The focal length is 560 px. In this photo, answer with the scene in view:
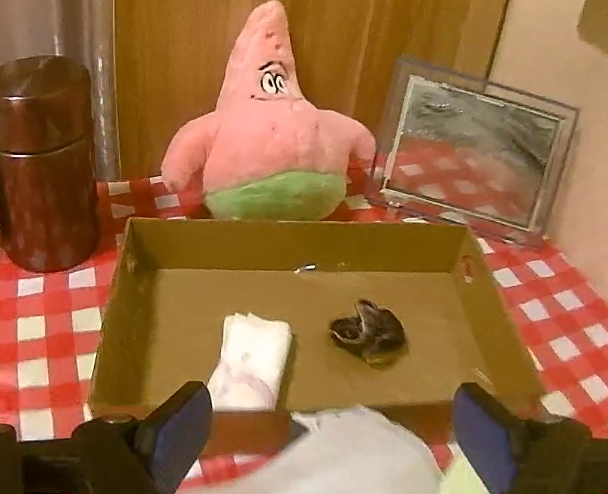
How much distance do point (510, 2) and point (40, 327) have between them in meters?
0.70

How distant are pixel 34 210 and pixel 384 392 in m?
0.36

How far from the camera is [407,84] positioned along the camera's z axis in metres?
0.61

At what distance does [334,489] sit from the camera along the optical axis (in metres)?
0.27

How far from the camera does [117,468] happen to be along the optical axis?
8.2 centimetres

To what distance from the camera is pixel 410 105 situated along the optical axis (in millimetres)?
621

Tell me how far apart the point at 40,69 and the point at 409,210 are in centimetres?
44.1

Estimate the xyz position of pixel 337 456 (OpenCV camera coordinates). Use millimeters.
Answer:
(18, 117, 298)

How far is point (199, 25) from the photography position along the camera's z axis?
586mm

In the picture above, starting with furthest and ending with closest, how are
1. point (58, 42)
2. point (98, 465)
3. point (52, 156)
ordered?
1. point (58, 42)
2. point (52, 156)
3. point (98, 465)

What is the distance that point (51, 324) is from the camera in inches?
19.04

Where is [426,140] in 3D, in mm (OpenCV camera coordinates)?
(141, -124, 630)

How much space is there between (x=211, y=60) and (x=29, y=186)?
10.20 inches

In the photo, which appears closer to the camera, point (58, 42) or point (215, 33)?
point (215, 33)

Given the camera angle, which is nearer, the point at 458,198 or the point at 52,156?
the point at 52,156

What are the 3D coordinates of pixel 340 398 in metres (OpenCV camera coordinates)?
(0.030, 0.126, 0.454)

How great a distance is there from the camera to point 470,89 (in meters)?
0.60

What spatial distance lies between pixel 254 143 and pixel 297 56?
6.83 inches

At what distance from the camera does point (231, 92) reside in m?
0.58

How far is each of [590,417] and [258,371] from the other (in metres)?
0.30

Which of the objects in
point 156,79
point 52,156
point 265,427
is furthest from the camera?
point 156,79

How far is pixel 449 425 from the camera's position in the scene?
40.0 centimetres

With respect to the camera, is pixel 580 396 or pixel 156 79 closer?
pixel 580 396
